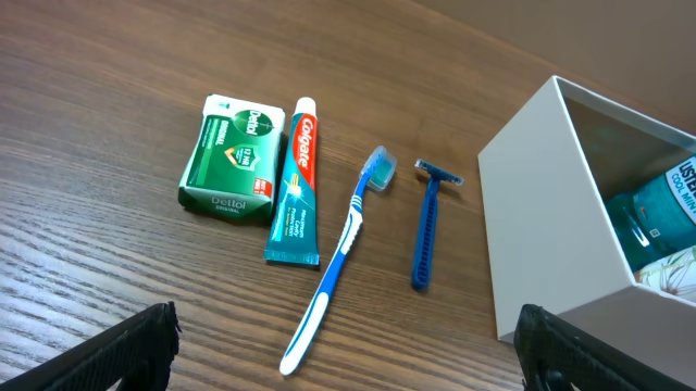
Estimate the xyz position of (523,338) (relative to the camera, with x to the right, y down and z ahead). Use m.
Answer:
(0.045, 0.037, 0.091)

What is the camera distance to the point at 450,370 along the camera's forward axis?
0.22 m

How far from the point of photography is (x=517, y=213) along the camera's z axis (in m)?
0.26

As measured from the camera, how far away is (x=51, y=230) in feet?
0.62

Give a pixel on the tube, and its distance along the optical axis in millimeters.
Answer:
(295, 186), 241 millimeters

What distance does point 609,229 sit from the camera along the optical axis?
0.18m

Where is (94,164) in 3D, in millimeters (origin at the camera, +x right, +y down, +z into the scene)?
(-161, -20, 220)

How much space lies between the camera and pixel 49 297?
0.17 m

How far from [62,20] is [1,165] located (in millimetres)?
151

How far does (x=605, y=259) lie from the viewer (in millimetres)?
179

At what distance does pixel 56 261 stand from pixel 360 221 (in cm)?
17.5

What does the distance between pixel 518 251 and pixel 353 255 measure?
0.382 feet

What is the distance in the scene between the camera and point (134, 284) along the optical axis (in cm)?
18.8

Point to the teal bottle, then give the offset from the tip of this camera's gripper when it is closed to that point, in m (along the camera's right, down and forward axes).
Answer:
(653, 212), offset (0.265, -0.020, 0.209)

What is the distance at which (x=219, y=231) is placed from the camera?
0.726 feet

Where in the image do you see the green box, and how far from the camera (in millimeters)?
(234,158), 224 millimeters

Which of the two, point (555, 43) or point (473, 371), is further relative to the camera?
point (555, 43)

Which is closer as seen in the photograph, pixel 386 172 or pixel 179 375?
pixel 179 375

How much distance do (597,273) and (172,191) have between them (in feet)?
0.82

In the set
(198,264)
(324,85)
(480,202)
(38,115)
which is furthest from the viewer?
(324,85)
